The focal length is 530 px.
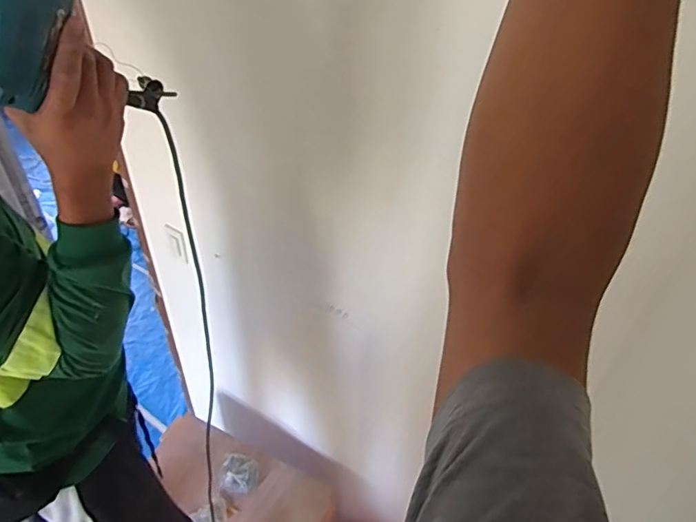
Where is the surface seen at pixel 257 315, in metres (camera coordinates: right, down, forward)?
(-0.291, 0.173, 1.698)

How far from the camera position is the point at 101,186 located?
0.558 meters

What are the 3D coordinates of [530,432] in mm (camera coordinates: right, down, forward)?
(72, 67, 209)

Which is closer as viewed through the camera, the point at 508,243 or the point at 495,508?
the point at 495,508

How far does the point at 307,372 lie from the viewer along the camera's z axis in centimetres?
174.6

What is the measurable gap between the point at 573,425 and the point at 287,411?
1702mm

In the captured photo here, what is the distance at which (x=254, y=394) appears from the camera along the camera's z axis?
1.866m

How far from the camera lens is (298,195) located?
1.471 metres

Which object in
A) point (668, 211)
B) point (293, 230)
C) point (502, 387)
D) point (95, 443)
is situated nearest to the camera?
point (502, 387)

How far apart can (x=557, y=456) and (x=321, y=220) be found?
1.326m

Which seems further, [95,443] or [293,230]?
[293,230]

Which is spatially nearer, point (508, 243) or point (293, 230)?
point (508, 243)

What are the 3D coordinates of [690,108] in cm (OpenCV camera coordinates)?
(38.9, -17.4, 60.2)

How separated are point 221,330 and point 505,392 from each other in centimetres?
162.5

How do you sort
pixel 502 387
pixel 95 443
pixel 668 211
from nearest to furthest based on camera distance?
pixel 502 387, pixel 668 211, pixel 95 443

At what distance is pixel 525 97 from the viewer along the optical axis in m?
0.229

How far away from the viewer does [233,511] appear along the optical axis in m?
1.696

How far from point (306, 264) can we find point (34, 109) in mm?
1147

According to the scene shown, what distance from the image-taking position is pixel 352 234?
1.511m

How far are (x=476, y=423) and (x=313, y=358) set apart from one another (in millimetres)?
1536

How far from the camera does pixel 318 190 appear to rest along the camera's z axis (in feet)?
4.775

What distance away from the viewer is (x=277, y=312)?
1681mm

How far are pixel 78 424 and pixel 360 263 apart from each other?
922 millimetres
